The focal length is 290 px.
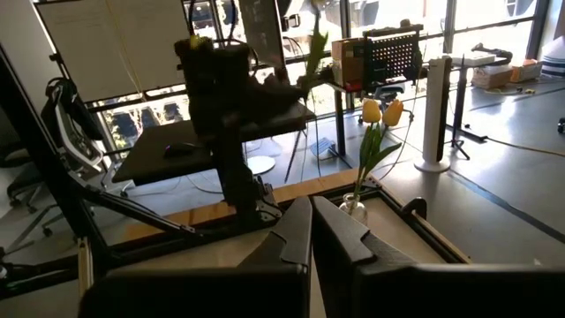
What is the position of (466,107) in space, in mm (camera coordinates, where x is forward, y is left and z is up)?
(3723, -2347, 679)

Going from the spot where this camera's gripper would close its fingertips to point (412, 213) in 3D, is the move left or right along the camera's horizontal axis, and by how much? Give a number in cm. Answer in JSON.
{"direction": "right", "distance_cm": 29.5}

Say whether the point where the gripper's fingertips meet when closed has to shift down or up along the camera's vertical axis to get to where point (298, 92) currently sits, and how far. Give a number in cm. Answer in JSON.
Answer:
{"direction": "up", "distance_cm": 11.2}

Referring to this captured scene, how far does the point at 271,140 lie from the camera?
364.8 centimetres

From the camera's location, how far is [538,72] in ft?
14.023

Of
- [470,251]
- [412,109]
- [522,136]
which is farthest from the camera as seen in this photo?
[412,109]

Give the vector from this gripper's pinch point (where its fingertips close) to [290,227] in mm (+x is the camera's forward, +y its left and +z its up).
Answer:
(-32, 10, 0)

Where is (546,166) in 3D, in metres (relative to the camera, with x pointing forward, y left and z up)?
(2.312, -2.112, -0.062)

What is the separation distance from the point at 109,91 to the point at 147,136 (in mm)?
1892

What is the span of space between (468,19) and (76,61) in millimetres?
4873

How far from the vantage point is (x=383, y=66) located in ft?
7.422

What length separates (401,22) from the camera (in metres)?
2.217

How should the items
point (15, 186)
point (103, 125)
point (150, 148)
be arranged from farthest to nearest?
1. point (103, 125)
2. point (15, 186)
3. point (150, 148)

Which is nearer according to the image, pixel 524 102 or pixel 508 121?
pixel 508 121

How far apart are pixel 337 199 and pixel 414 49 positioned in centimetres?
195.2

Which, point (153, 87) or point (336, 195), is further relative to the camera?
point (153, 87)

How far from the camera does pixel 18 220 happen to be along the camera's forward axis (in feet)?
8.780

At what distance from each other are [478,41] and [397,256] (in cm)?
529.1

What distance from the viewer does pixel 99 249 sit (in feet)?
2.159

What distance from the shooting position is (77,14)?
2570mm

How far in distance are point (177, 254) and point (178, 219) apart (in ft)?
0.513

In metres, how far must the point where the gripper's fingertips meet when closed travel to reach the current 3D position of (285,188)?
0.792

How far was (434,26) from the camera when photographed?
383.2 centimetres

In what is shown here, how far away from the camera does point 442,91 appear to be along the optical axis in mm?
2249

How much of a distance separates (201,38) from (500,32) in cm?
532.3

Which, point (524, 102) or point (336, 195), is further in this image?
point (524, 102)

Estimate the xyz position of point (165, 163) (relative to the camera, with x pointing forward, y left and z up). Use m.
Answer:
(1.069, 0.461, -0.018)
